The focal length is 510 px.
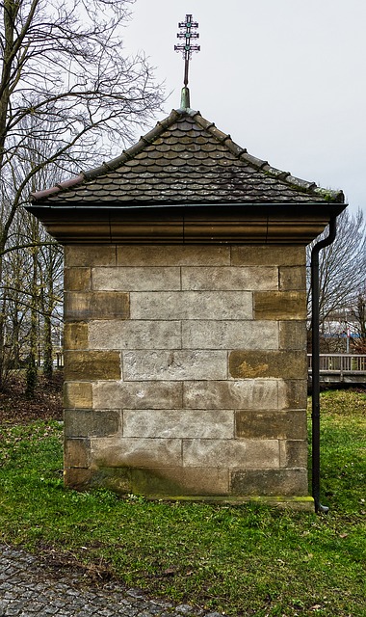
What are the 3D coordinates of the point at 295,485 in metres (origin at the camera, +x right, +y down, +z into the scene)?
(1.14, 1.79, 5.18)

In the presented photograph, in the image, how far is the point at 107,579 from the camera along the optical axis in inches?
142

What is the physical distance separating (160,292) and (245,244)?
1.00m

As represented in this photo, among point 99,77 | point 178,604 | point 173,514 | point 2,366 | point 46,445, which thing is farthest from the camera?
point 2,366

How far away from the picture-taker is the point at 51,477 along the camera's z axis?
19.7 ft

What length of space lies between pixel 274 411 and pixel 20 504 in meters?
2.66

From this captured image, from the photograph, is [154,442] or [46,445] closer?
[154,442]

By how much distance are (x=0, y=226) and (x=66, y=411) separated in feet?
41.7

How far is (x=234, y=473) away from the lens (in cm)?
518

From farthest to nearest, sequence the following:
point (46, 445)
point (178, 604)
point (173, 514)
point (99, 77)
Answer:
point (99, 77) > point (46, 445) > point (173, 514) > point (178, 604)

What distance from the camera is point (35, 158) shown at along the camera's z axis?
1585 cm

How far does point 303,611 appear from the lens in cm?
323

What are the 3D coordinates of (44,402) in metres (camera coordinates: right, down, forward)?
(-4.51, 3.06, 16.67)

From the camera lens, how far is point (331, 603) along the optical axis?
10.9 ft

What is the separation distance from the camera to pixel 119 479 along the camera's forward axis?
5.23 metres

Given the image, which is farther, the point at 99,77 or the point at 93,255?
the point at 99,77

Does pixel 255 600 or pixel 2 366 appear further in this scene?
pixel 2 366

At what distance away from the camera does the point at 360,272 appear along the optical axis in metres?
26.8

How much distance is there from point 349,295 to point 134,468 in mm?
23080

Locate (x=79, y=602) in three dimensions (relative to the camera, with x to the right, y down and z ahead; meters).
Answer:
(-0.67, 1.91, 3.33)

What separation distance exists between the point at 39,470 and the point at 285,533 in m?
3.33

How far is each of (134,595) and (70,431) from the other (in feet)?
6.95

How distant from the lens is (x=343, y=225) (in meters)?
28.2
